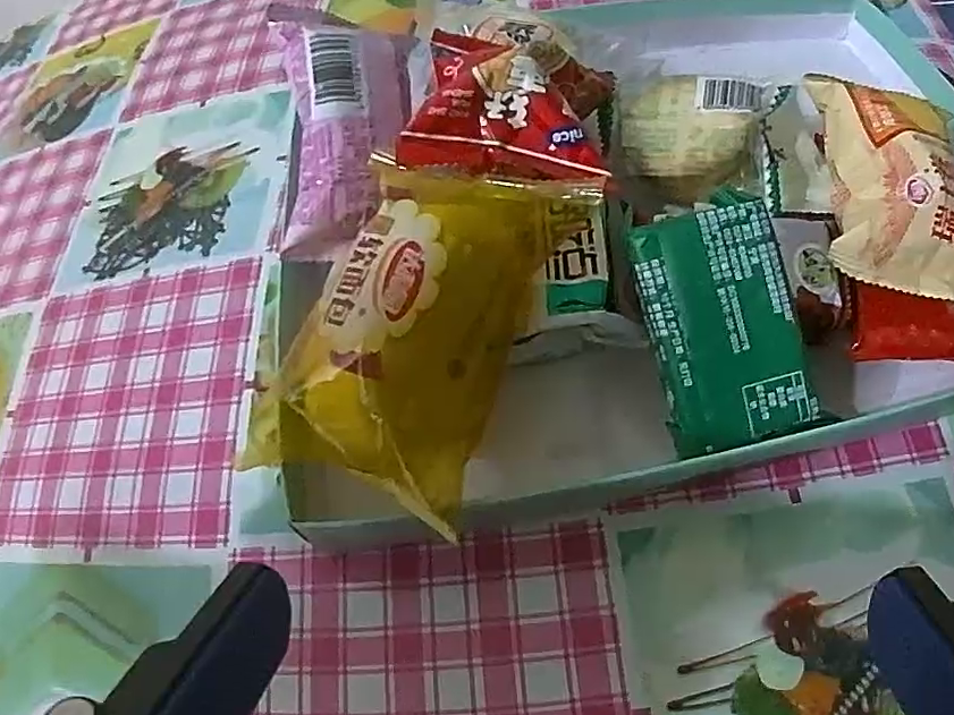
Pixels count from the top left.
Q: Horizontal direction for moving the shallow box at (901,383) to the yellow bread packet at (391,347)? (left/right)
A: Left.
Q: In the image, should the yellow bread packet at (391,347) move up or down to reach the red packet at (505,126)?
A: Up.
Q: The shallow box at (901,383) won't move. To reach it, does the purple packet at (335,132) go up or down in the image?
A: Down.
